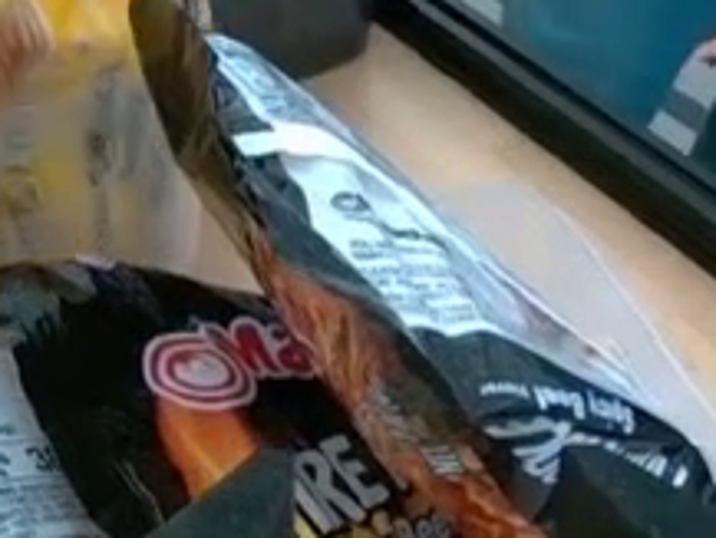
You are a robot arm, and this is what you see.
Query: If I'm looking through this camera, how far away is the dark noodle packets @ 364,529?
Result: About 19.5 centimeters
Query: Estimate, in the real 3D scene, the distance from the spot at pixel 282,490 to the spot at pixel 41,523.
Result: About 8.8 centimeters
Query: Which is at less depth: the spot at pixel 61,285 or the spot at pixel 569,84?
Result: The spot at pixel 61,285
Query: Give me the direct distance from the dark noodle packets @ 364,529 to the spot at pixel 331,196.
Result: About 6.2 centimeters
Query: Hey, which is nearer the camera, the spot at pixel 282,490 or the spot at pixel 120,397?
Result: The spot at pixel 282,490
